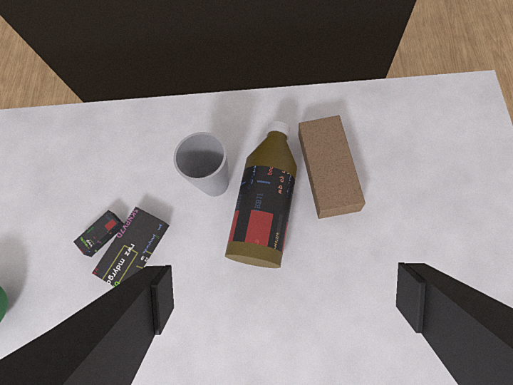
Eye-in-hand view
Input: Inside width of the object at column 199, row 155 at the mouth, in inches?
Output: 2.2
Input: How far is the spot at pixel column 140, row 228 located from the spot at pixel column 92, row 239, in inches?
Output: 2.5
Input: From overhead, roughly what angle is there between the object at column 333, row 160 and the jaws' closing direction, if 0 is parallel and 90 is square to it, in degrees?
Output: 81
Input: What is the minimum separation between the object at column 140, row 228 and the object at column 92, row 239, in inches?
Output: 0.3
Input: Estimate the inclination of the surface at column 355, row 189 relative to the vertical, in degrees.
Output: 90
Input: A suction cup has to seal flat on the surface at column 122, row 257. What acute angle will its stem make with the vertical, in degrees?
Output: 0
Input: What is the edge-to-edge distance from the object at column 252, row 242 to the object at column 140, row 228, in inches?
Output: 3.5
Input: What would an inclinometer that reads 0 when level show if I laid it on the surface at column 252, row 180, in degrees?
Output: 27
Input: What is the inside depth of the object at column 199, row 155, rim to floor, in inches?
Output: 3.2
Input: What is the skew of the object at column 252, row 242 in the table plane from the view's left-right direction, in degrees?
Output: 79
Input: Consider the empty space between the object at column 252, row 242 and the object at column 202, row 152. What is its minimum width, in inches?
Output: 0.7
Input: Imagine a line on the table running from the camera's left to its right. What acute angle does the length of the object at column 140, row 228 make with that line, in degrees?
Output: 62
